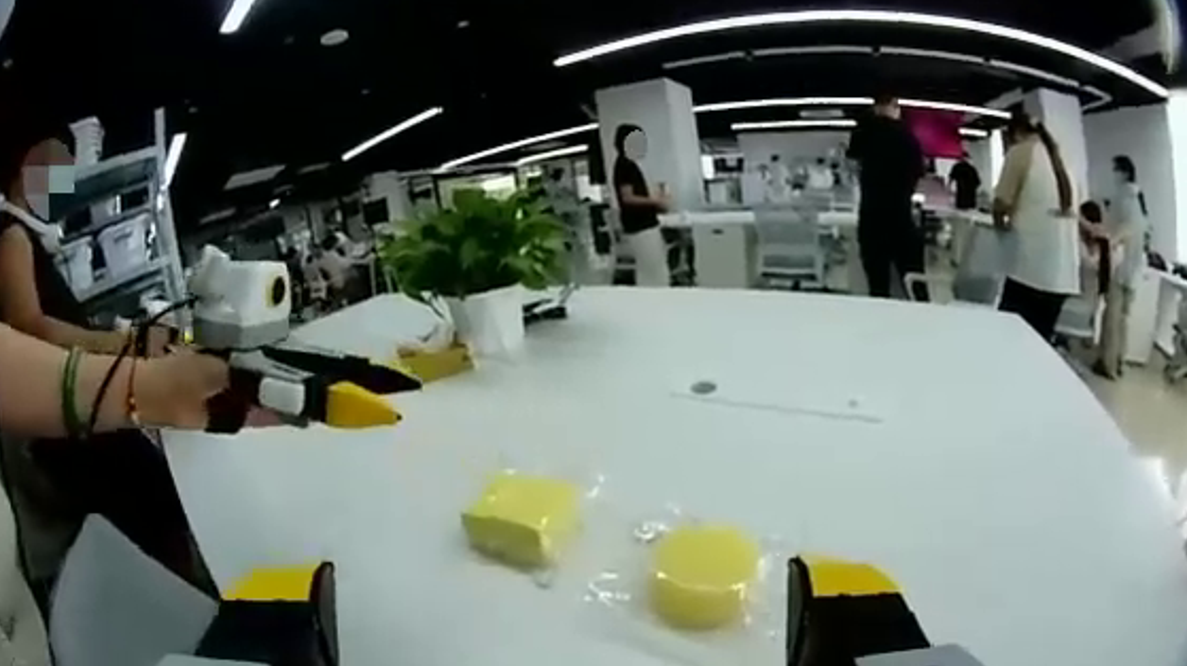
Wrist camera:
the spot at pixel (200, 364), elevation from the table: 0.228 meters
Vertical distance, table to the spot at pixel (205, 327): 0.252 meters
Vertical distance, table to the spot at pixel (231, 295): 0.267 meters
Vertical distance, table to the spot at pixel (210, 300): 0.269 meters
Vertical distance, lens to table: 0.276 meters
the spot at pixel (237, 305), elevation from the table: 0.259 meters
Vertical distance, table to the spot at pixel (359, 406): 0.170 meters
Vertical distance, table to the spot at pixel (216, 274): 0.286 meters
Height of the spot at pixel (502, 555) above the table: 0.000 meters
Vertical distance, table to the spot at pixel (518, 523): 0.040 meters
